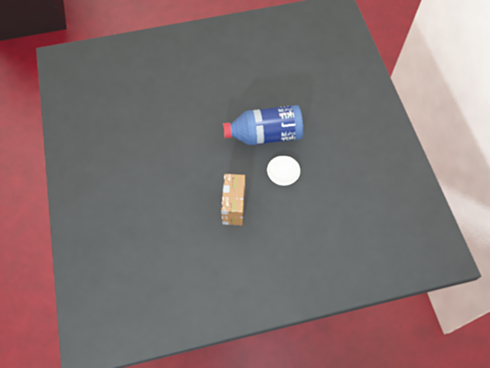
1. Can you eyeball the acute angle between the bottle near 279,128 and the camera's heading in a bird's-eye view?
82°
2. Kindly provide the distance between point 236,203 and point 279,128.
18.5 centimeters
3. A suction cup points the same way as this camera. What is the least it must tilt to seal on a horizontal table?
27°
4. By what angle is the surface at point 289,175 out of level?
0°
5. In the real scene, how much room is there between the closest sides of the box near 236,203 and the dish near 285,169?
5.4 centimeters
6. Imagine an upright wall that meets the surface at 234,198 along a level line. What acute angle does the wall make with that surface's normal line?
0°
